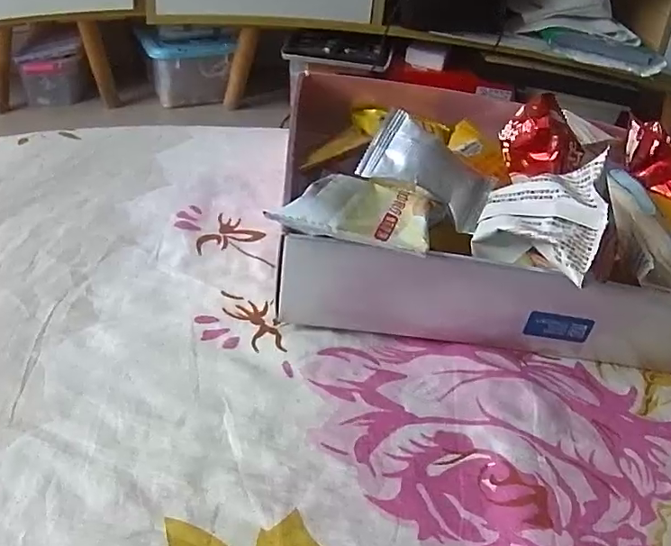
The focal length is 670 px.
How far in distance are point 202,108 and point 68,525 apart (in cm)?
110.1

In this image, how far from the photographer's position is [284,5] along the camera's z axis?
3.540 feet

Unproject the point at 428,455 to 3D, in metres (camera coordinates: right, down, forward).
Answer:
(0.036, 0.069, 0.250)

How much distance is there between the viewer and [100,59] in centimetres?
114.5

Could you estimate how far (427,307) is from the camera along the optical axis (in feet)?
0.94

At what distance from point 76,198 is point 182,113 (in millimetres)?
879

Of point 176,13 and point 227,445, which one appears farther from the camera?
point 176,13

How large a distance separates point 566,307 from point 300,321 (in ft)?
0.38

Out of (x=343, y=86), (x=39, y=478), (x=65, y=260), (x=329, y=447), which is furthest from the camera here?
(x=343, y=86)

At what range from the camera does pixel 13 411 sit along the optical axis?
0.801ft

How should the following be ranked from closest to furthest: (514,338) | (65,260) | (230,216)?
(514,338) → (65,260) → (230,216)

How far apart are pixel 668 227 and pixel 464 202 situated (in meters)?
0.10

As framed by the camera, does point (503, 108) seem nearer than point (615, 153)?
No

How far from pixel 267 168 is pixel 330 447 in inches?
8.35

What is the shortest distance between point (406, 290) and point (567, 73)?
1040 mm

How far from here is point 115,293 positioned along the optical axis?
1.003 ft

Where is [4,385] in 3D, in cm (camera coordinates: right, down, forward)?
(-13.8, 4.3, 25.4)

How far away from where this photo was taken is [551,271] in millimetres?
270

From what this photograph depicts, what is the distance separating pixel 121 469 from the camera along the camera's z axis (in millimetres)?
229

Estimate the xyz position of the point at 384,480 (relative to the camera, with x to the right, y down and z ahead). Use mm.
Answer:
(19, 75, 238)

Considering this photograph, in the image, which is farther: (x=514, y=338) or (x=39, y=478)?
(x=514, y=338)

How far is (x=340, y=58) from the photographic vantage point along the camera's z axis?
3.759ft

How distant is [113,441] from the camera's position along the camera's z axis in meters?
0.24
